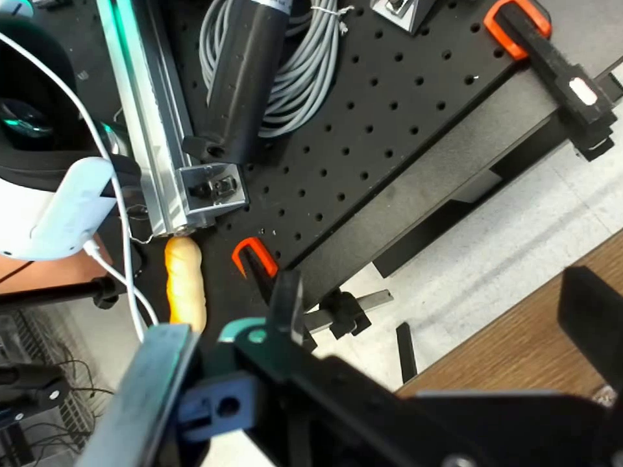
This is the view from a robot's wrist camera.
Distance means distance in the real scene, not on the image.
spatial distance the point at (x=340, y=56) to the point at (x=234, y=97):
0.09 m.
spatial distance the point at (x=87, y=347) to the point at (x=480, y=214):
1.35 m.
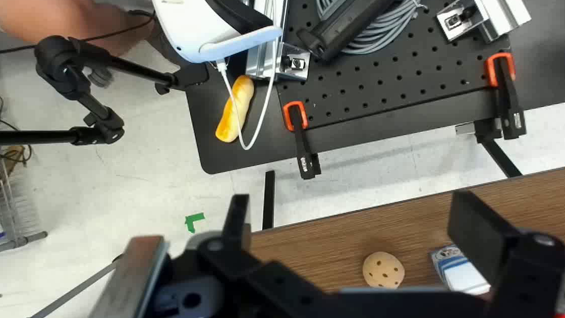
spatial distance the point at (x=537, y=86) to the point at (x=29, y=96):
1.64 m.
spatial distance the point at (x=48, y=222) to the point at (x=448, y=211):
1.52 m.
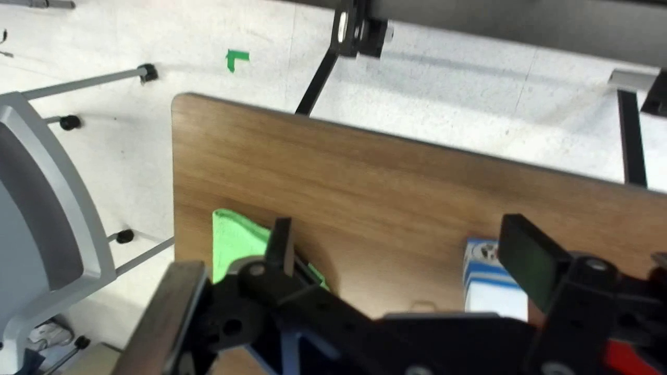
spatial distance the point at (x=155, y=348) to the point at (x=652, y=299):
0.13 m.
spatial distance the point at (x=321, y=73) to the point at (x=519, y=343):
0.94 m.
